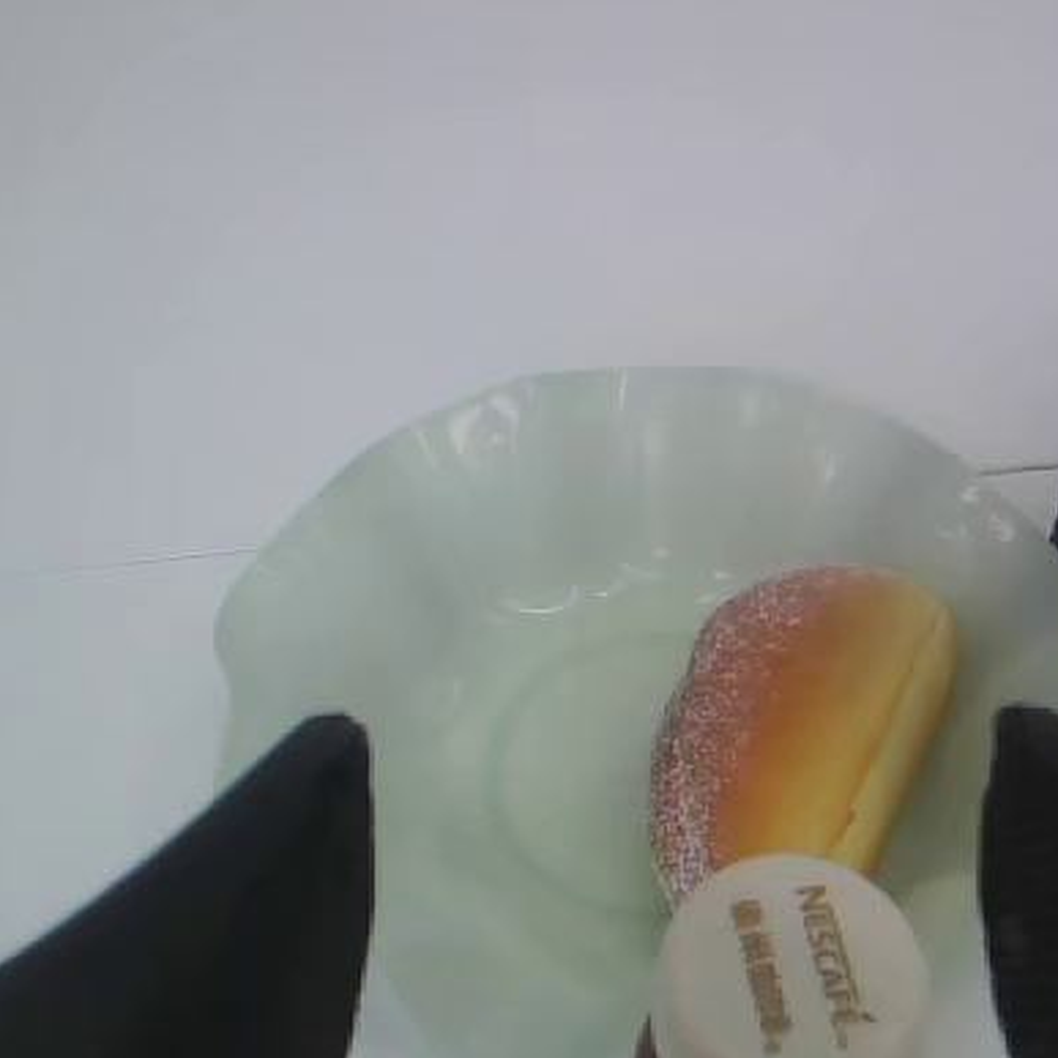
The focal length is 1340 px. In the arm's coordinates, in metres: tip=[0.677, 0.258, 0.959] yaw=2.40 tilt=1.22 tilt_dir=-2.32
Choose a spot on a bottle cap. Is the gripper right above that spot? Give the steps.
Bottle cap: pixel (796, 974)
Spot straight below the gripper: (661, 1047)
Gap right in the picture ≈ 0.015 m
Gap up in the picture ≈ 0.007 m
Picture right, in the arm's axes = (cos(yaw), sin(yaw)) = (cos(2.40), sin(2.40)) = (-0.737, 0.675)
Picture up, in the arm's axes = (-sin(yaw), cos(yaw)) = (-0.675, -0.737)
Move = gap right * picture right + gap up * picture up = 0.015 * (-0.737, 0.675) + 0.007 * (-0.675, -0.737) = (-0.016, 0.005) m
New position = tip + move = (0.677, 0.258) + (-0.016, 0.005) = (0.661, 0.263) m
Length of the move = sqrt((-0.016)^2 + 0.005^2) = 0.017 m
Lined up (within 0.02 m)? 0.017 < 0.02, so yes
